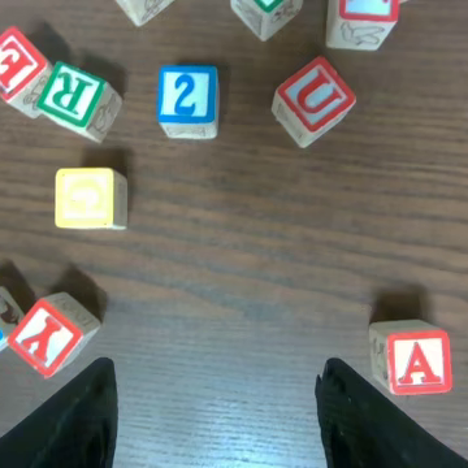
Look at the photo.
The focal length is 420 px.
Input: Which side of the yellow cube at column 90, row 187 are the gripper jaws on in the image, right or left?
Output: Right.
Input: Which way in the image, up or down, should the robot move the blue-lettered block at column 189, row 82 to put it at the yellow cube at column 90, row 187?
Output: Down.
Input: Taking the blue-lettered block at column 189, row 82 as the reference point, is the yellow cube at column 90, row 187 to the right or to the left in the picture?
Output: Left.
